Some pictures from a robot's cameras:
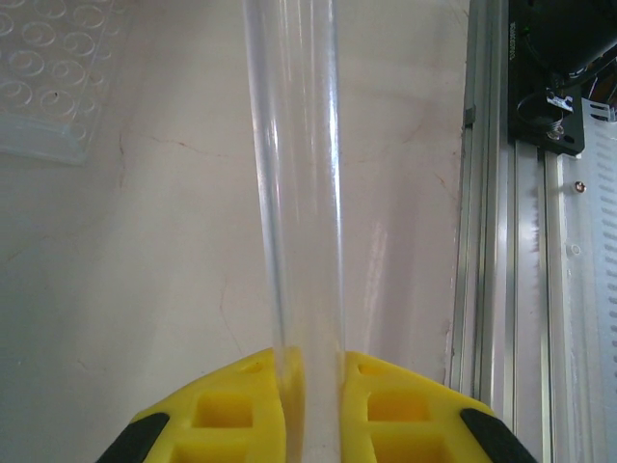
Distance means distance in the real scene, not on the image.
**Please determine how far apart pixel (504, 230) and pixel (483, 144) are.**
About 72 millimeters

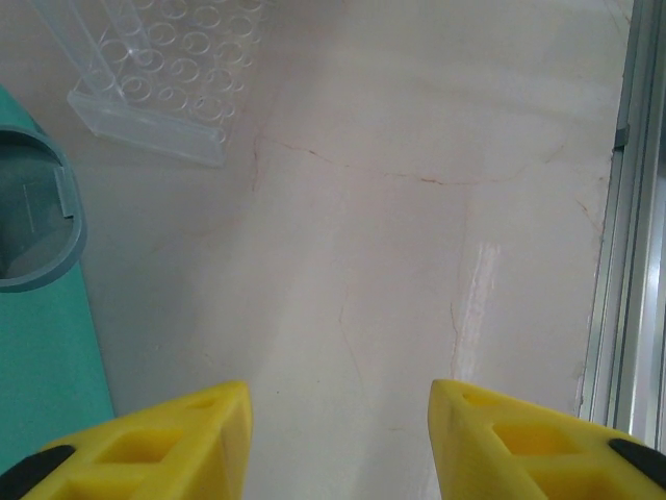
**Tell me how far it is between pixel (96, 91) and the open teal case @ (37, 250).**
About 132 millimeters

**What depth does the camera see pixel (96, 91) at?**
About 210 millimeters

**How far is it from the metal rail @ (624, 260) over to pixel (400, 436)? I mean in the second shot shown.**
About 185 millimeters

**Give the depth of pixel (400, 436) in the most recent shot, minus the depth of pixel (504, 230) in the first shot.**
-68 millimeters

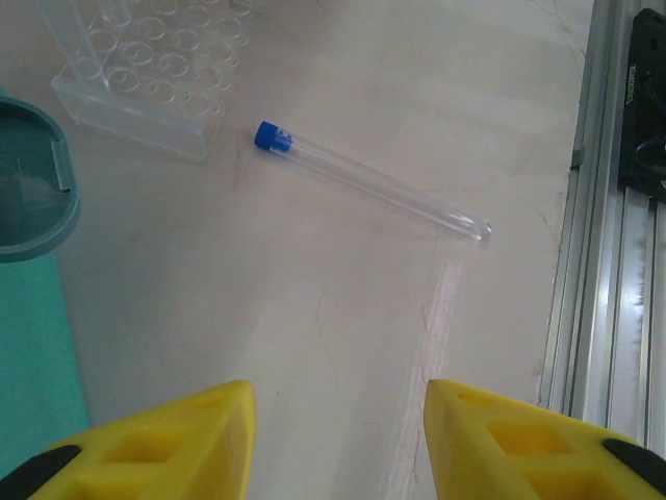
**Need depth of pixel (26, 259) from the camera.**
About 111 millimeters

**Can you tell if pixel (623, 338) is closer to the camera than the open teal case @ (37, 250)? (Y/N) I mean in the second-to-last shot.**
N

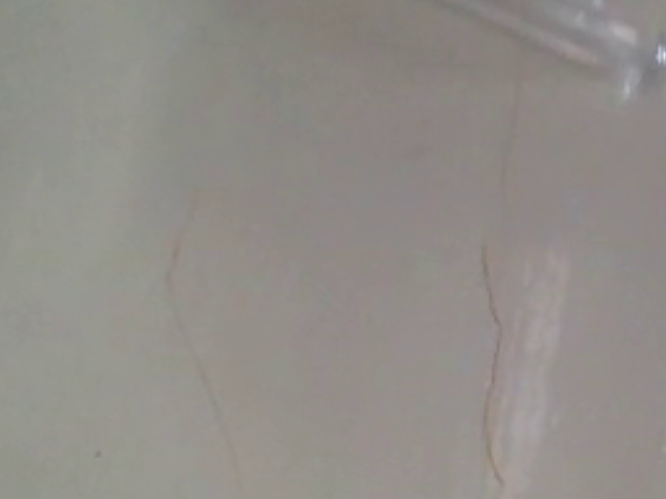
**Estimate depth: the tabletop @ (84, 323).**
About 184 millimeters

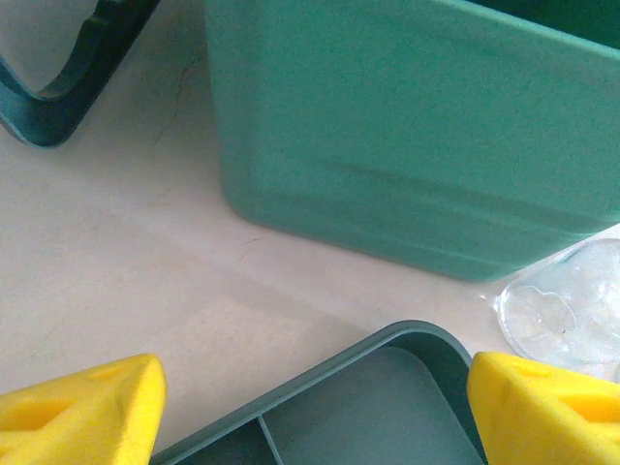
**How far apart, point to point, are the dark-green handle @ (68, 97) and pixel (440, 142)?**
About 158 millimeters

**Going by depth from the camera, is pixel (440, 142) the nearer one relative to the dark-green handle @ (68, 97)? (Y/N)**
Y

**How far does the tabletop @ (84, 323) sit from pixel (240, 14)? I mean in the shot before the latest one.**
About 73 millimeters

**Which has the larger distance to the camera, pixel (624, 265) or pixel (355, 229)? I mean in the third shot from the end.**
Pixel (624, 265)

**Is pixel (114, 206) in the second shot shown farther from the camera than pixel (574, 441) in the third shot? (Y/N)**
Y

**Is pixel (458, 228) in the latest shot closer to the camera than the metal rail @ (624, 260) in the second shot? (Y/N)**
Y

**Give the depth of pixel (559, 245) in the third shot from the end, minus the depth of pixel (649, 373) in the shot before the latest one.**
70 millimeters

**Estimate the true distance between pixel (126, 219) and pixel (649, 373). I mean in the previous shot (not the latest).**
About 113 millimeters

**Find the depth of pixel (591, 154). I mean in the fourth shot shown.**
About 229 millimeters

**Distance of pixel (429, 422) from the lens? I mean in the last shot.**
About 153 millimeters

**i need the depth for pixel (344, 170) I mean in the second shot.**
About 251 millimeters

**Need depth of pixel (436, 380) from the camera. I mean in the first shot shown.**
About 231 millimeters

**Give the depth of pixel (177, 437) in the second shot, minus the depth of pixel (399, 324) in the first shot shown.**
-166 millimeters

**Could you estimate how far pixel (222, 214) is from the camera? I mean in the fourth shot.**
About 198 millimeters

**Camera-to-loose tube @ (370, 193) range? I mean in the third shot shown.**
About 263 millimeters

